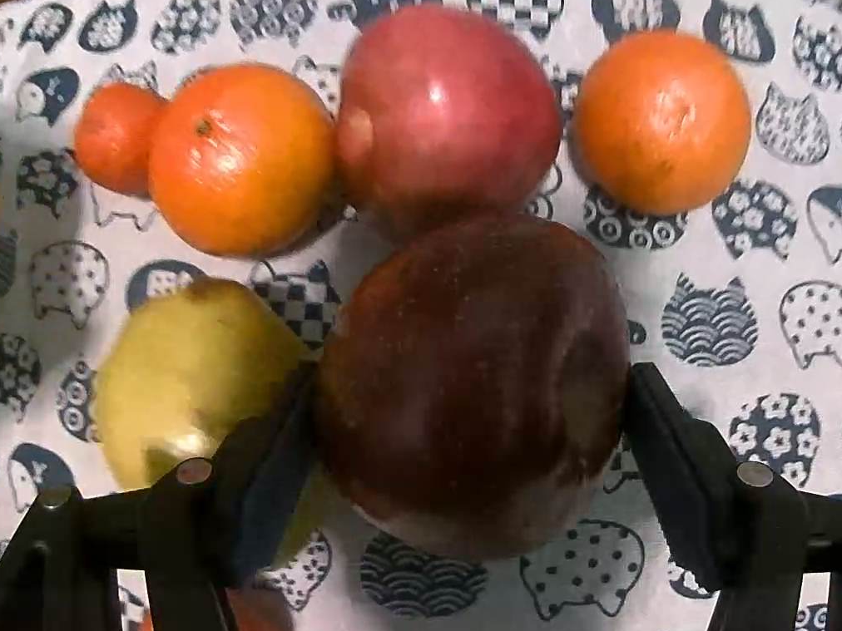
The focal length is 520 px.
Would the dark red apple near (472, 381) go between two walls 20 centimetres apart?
Yes
